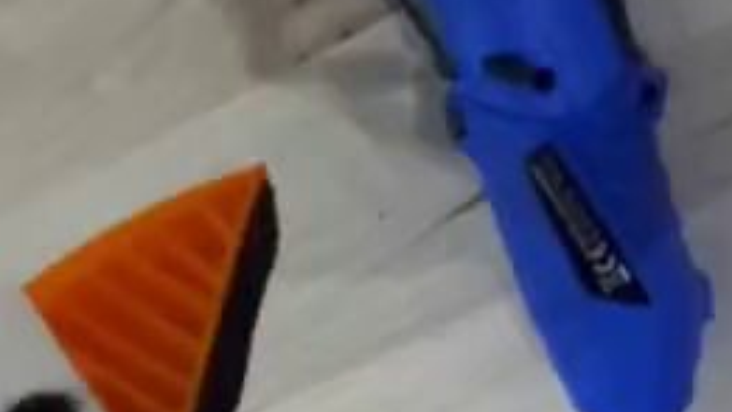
When you look at this photo, can you tell me which of the two, the screwdriver at 534,85 or the spot at 234,138, is positioned farther away from the camera that took it? Answer: The spot at 234,138
How far does the spot at 262,40 lie from the point of view of this shot? Roughly is fine. Answer: ~29 cm
Distance from camera to the spot at 368,35: does it exceed 60 cm? Answer: No
If I drew a straight line from the spot at 105,71 to the screwdriver at 534,85, how long would it be? Roughly is fine. Answer: ~12 cm
Who is nearer to the camera, the spot at 287,362 or the spot at 601,152? Answer: The spot at 601,152
how about the spot at 166,15, is it farther than 60 cm from the camera Answer: No
